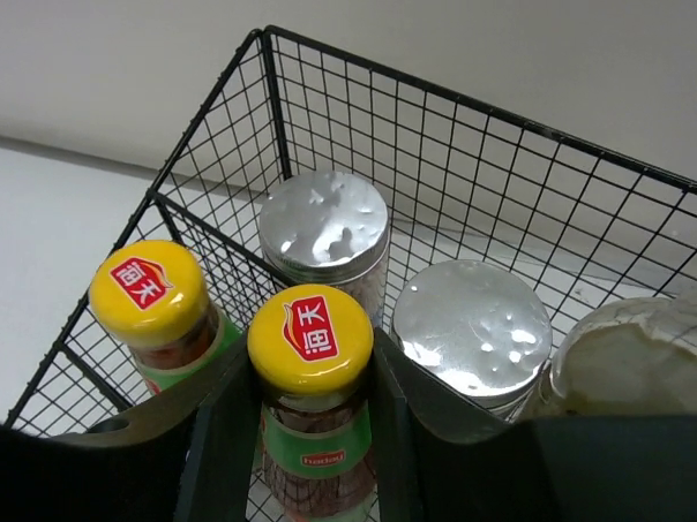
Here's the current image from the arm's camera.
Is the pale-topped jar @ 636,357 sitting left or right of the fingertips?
right
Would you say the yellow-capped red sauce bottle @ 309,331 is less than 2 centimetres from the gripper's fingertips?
nope
